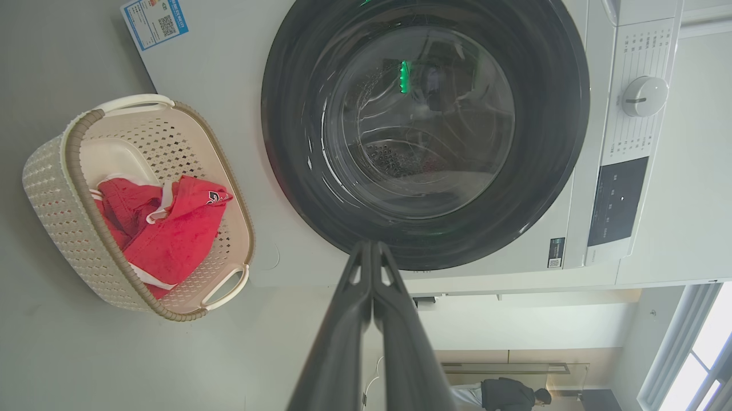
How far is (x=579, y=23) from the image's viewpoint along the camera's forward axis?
333mm

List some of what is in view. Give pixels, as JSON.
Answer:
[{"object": "person", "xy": [509, 393]}, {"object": "bright window", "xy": [703, 366]}]

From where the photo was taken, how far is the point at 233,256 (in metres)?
0.41
